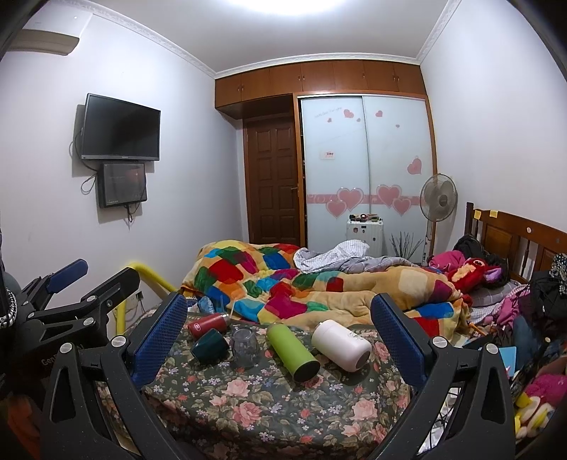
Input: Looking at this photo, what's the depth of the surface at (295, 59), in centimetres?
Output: around 190.7 cm
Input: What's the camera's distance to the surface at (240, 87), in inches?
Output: around 86.0 in
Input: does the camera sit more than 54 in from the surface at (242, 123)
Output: yes
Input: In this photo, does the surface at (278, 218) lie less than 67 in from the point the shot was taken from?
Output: no
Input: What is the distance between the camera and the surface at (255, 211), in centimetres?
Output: around 314.6 cm
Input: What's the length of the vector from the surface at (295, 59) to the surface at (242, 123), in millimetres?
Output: around 1280 mm
